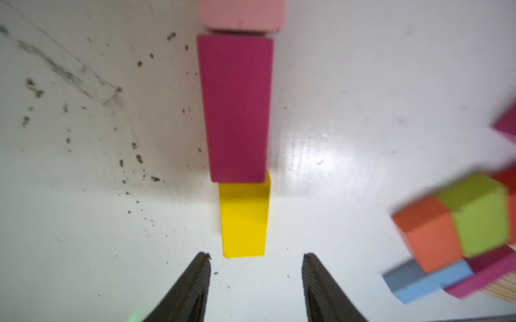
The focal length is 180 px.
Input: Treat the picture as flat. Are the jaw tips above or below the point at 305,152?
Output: below
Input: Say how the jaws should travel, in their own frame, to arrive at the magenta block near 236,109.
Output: 1 cm to the left, then 7 cm up, then 2 cm forward
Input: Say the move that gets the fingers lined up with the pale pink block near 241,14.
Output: 1 cm to the left, then 10 cm up
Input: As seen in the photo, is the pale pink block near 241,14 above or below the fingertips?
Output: above
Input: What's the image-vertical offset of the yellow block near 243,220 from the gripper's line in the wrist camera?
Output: 1 cm up
